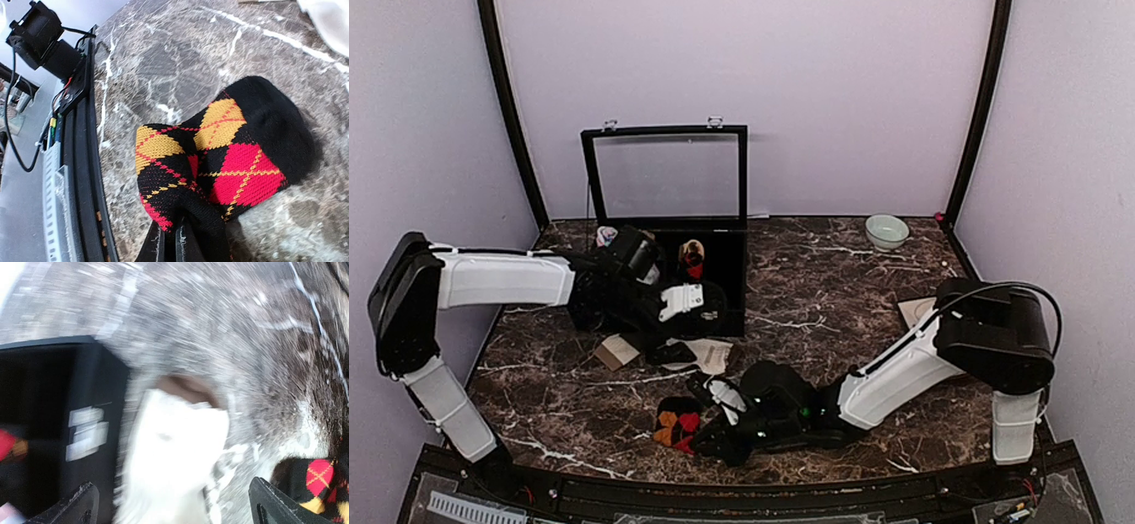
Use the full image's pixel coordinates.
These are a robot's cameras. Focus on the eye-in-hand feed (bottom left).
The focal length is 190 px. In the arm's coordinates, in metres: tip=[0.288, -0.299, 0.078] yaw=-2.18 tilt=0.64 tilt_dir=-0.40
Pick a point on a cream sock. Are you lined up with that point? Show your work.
Cream sock: at (174, 453)
Where the gripper would land if lowered vertically: (185, 471)
Offset right in the image ≈ -0.009 m
Offset up in the image ≈ 0.016 m
Image right, in the arm's axes = (cos(yaw), sin(yaw)) = (cos(-2.18), sin(-2.18)) = (-0.572, -0.820)
Image up, in the arm's axes = (-sin(yaw), cos(yaw)) = (0.820, -0.572)
Move = offset right × image right + offset up × image up = -0.009 × (-0.572, -0.820) + 0.016 × (0.820, -0.572) = (0.018, -0.002) m
Goal = tip + move = (0.288, -0.299) + (0.018, -0.002) = (0.306, -0.301) m
Distance to move = √(0.018² + (-0.002)²) = 0.018 m
Lined up (within 0.02 m)? 0.018 < 0.02, so yes
